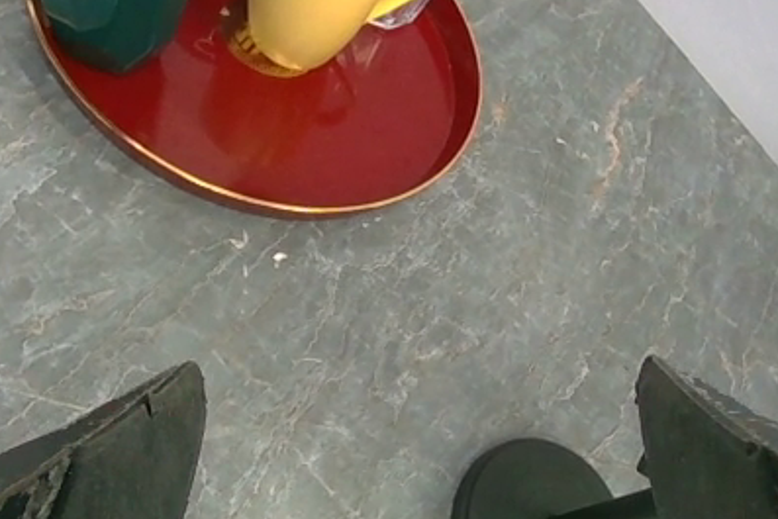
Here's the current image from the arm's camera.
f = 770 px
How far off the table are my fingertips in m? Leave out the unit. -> 0.264
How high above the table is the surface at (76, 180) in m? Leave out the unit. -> 0.000
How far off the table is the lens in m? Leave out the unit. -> 0.390
